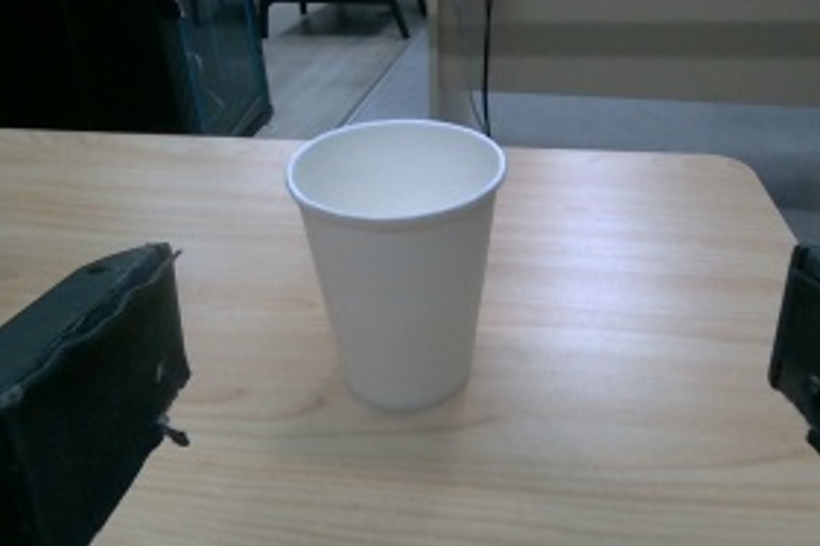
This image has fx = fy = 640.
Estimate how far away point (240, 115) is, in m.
1.996
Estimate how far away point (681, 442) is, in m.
0.224
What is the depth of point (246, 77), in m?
2.004
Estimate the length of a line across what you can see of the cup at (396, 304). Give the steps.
Real size: about 11.0 cm
Opposite edges: (396, 121), (396, 410)
Apparent size = 410 - 121 = 289 px
